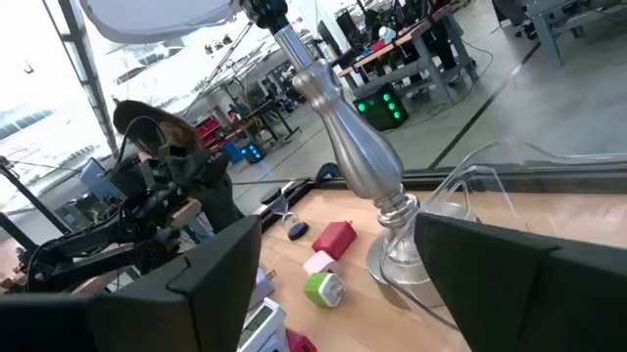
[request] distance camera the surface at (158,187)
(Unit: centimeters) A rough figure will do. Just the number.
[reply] 62
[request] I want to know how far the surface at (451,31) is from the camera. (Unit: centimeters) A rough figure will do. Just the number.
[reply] 319
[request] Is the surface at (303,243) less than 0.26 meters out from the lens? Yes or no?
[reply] No.
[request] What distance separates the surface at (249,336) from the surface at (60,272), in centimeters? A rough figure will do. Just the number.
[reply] 58
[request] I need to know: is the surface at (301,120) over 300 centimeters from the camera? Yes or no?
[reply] Yes.
